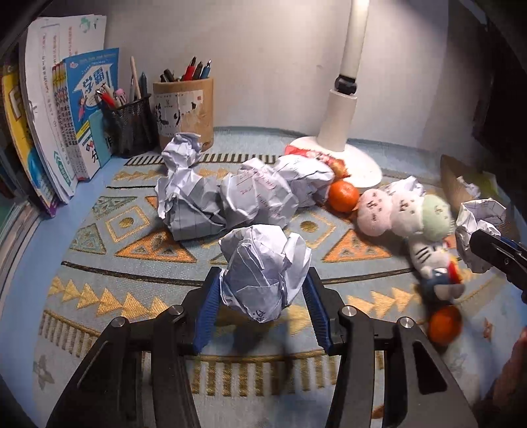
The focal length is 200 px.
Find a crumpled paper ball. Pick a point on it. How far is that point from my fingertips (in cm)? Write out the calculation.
Where the fingertips would meet: at (260, 272), depth ≈ 13.1 cm
Crumpled paper ball: at (263, 273), depth ≈ 9.2 cm
Ahead = object depth − fingertip depth = 9.2 − 13.1 = -3.9 cm
Right of the fingertips ≈ 0.2 cm
Down from the fingertips ≈ -1.0 cm
Total distance = √(ahead² + right² + down²) = √((-3.9)² + 0.2² + (-1.0)²) = 4.0 cm
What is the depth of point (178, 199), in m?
0.152
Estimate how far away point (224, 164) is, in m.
0.283
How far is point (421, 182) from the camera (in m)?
0.323
